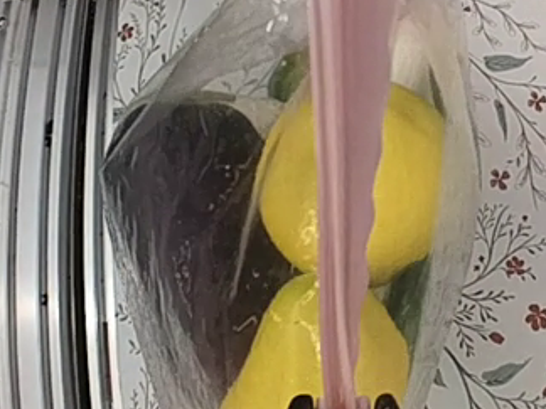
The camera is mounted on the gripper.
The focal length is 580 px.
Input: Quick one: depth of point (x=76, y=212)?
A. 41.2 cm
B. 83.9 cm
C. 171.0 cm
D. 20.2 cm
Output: A
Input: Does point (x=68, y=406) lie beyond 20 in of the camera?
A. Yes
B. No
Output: B
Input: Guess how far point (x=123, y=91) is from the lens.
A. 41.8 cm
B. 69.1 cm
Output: A
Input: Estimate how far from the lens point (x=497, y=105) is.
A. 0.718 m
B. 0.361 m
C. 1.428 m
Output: B
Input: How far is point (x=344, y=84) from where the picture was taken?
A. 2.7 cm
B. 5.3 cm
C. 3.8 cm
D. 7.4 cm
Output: D
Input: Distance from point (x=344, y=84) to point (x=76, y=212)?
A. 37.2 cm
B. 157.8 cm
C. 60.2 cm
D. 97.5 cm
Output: A
